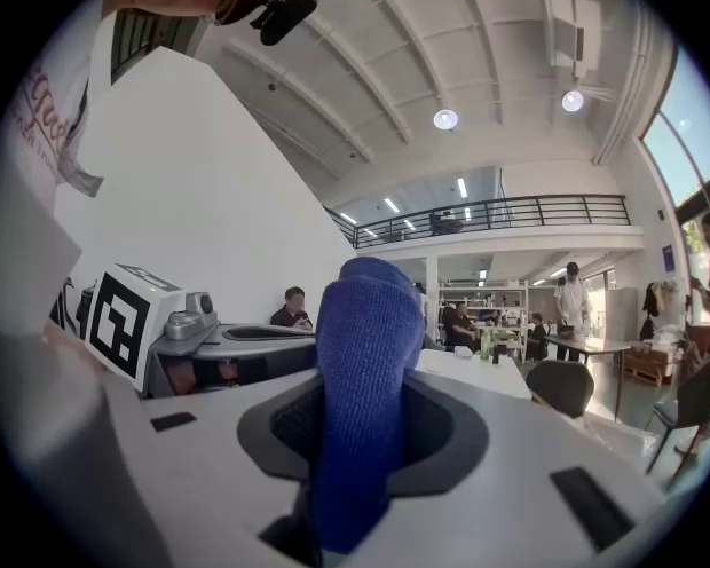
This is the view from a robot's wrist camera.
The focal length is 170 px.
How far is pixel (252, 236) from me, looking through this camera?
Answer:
5.3ft or so.
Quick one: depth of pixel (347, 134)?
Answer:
Depth: 14.4ft.
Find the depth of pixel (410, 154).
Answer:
About 15.2ft from the camera.
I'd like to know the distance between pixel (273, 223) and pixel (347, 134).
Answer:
Around 15.8ft.
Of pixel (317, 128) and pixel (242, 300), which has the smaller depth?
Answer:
The nearer one is pixel (242, 300).
